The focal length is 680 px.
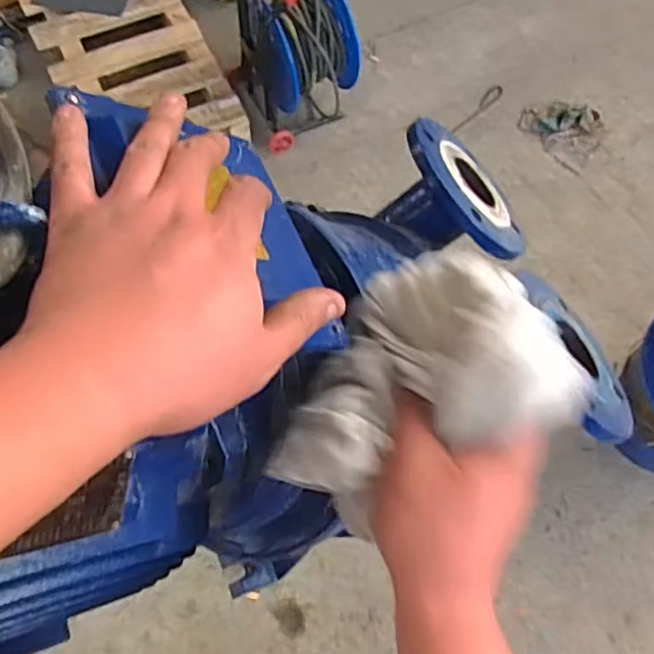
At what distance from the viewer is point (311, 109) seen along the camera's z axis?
6.273ft

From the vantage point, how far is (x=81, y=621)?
1400 millimetres

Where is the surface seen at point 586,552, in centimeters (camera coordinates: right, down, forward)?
(55.8, 48.6, 153.4)

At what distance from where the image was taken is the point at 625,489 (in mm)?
1602

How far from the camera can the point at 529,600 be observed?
1483 millimetres

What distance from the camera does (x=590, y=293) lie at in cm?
180.0

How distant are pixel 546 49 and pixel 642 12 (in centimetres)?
40.6

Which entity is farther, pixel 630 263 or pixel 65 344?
pixel 630 263

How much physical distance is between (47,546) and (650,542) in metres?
1.535

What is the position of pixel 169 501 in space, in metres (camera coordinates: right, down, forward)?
(-0.098, 0.108, 0.425)

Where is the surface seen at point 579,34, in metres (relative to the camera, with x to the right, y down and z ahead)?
(0.803, -0.936, 2.155)

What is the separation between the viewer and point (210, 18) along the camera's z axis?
2109 millimetres

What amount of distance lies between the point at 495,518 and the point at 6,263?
28.8 cm

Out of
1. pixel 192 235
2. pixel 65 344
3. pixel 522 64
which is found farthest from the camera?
pixel 522 64

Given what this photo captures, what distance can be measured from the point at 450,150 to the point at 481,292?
0.361 m

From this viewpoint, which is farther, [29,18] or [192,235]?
[29,18]

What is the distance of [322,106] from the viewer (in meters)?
1.914

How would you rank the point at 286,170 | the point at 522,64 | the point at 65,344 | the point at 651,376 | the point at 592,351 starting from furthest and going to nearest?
the point at 522,64 → the point at 286,170 → the point at 651,376 → the point at 592,351 → the point at 65,344

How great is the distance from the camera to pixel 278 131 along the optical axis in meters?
1.833

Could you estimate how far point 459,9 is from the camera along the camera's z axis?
215.0 cm

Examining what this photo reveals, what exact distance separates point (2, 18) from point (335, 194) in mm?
1187

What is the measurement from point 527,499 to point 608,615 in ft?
4.210

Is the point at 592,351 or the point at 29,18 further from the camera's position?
the point at 29,18
